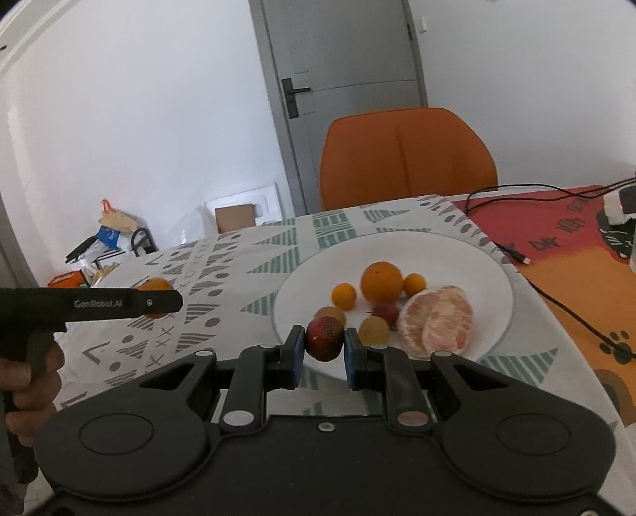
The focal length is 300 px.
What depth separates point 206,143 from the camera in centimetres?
152.7

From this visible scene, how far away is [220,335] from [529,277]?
0.34m

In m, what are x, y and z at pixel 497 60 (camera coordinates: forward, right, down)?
(0.747, 0.612, -0.730)

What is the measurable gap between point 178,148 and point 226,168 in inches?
13.24

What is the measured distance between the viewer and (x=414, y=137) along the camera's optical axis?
2.386 feet

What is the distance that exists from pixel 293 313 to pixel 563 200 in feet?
1.75

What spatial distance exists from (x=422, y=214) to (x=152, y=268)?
0.48 m

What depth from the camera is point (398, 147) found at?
0.74 m

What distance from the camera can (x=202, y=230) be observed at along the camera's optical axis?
1.57m

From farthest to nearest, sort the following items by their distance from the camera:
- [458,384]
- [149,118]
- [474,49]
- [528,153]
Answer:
[149,118] > [474,49] > [528,153] > [458,384]

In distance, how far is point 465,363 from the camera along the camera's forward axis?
8.0 centimetres

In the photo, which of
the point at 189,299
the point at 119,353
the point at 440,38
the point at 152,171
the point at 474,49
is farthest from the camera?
the point at 152,171

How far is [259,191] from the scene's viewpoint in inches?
65.77

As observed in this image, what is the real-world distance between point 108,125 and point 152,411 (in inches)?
83.12

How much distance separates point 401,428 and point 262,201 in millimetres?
1735

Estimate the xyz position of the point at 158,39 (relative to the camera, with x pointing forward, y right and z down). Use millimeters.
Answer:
(1162, -1002, -1327)

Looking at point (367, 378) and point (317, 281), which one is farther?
point (317, 281)

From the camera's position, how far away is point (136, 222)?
5.332 ft

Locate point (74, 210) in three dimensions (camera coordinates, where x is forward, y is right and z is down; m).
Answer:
(1.596, -1.890, -0.393)

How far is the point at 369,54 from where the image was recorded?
1.34 m

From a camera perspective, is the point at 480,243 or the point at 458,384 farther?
the point at 480,243

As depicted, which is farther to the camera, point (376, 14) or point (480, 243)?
point (376, 14)

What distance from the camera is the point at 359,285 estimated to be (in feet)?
0.99
